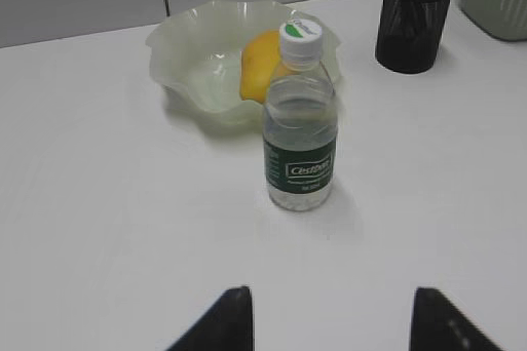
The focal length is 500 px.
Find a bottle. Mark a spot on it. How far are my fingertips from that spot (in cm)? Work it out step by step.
Where the fingertips would meet: at (331, 337), depth ≈ 12.0 cm
Bottle: at (300, 129), depth ≈ 38.9 cm
Ahead = object depth - fingertip depth = 38.9 - 12.0 = 26.9 cm
Right of the fingertips ≈ -1.7 cm
Down from the fingertips ≈ -8.1 cm
Total distance = sqrt(ahead^2 + right^2 + down^2) = sqrt(26.9^2 + (-1.7)^2 + (-8.1)^2) = 28.1 cm
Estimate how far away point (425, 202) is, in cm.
47.4
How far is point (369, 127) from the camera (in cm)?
54.5
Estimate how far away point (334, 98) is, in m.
0.393
